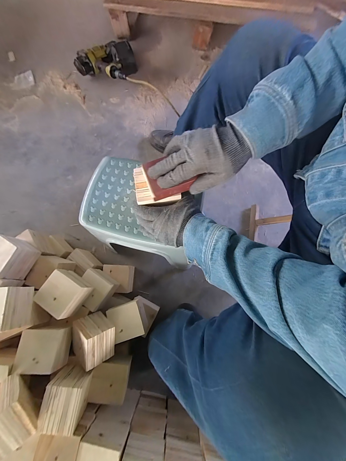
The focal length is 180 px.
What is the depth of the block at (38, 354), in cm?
48.9
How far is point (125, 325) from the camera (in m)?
0.538
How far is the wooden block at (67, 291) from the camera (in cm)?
51.0
